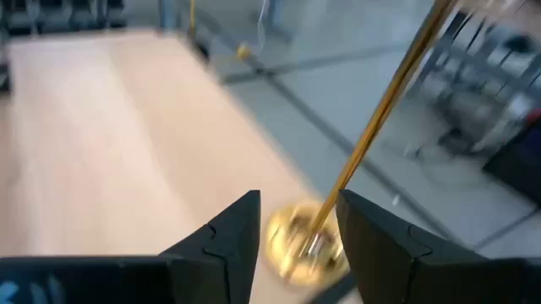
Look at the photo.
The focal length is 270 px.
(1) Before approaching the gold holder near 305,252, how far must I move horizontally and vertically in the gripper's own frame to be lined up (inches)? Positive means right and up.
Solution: (0.5, -3.1)
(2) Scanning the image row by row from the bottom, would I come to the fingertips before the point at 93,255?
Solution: no
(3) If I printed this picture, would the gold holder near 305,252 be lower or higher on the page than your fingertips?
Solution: lower
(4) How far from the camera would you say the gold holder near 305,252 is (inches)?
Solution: 7.6
